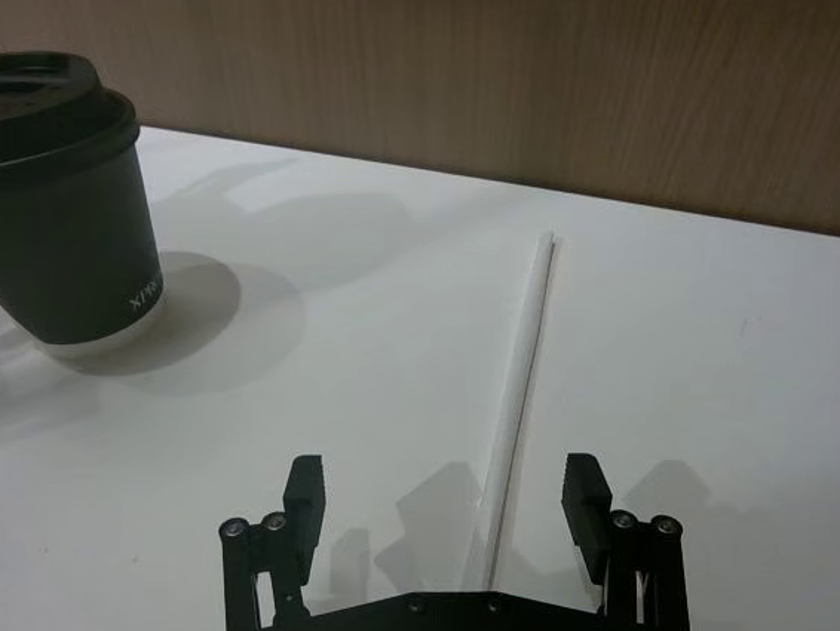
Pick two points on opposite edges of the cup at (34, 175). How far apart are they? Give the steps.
Physical size ≈ 12.2 cm
Endpoints: (15, 54), (63, 355)
Size in the image = √((63 - 15)² + (355 - 54)²) = 305 px
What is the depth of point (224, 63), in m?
0.398
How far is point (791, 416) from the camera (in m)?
0.239
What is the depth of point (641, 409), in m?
0.243
